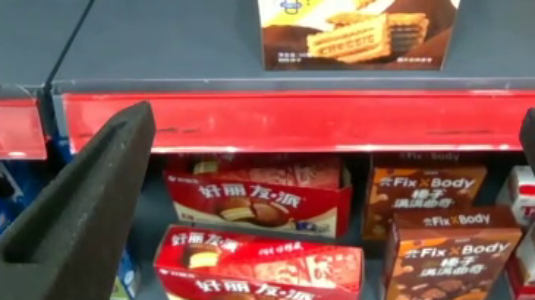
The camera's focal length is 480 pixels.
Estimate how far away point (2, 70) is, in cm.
29.3
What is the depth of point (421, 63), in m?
0.282
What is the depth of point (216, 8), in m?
0.334
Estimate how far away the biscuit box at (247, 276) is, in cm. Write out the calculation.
Real size ~ 22.4 cm
Opposite edges: (154, 265), (359, 291)
Apparent size = sqrt((359 - 154)**2 + (291 - 265)**2) = 207 px
Distance from the camera = focal length * real size / apparent size = 480 * 22.4 / 207 = 51.9 cm
